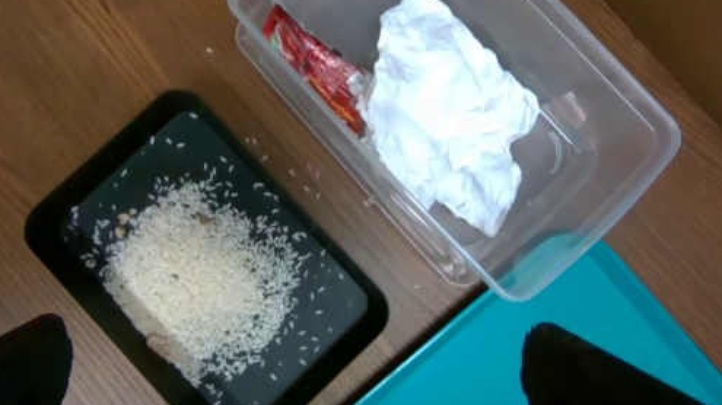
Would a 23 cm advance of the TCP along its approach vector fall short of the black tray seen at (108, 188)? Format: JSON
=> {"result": true}
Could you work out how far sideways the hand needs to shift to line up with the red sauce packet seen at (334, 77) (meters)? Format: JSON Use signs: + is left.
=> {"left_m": -0.031}
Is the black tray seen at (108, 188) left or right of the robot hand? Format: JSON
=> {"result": "left"}
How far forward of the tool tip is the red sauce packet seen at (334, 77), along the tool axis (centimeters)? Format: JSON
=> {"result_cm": 35.4}
